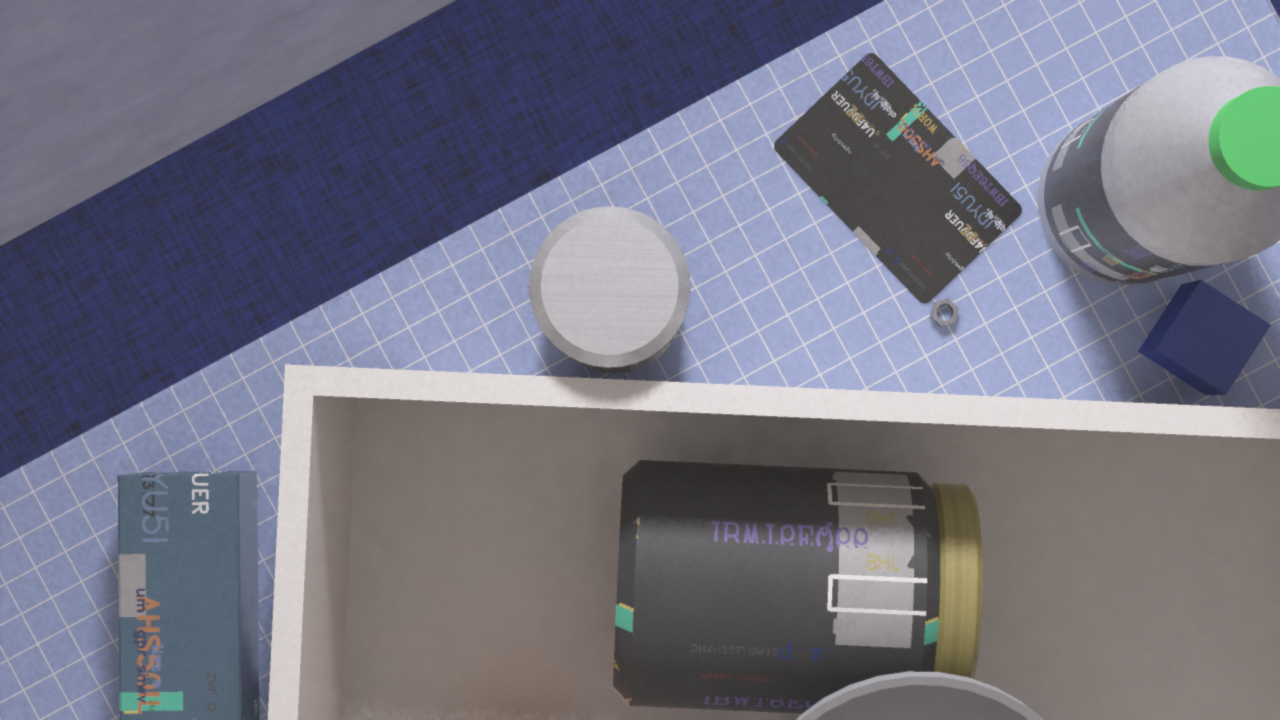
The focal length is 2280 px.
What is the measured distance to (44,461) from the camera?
876mm

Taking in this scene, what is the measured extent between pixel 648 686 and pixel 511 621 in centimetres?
9.1

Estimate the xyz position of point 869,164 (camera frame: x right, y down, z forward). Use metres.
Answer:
(0.089, -0.075, 0.878)

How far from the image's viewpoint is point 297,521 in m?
0.756

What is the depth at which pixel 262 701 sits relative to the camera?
874 millimetres

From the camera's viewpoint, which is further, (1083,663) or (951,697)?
(1083,663)

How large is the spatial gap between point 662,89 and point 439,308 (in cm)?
90.6

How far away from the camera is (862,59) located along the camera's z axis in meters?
0.879

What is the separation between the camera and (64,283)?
175.5 centimetres

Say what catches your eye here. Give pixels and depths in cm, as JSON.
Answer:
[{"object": "jar", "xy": [789, 583], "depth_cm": 78.4}, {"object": "cube", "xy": [1204, 338], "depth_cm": 84.6}]

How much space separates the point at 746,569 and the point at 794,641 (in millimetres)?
30

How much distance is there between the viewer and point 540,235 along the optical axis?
87.8 cm

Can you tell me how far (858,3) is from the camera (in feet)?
5.773

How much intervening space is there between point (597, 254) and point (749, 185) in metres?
0.150

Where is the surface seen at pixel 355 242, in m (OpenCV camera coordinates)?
(-0.219, -0.091, 1.756)

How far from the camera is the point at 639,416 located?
0.874 meters

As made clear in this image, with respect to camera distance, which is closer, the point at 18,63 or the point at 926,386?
the point at 926,386
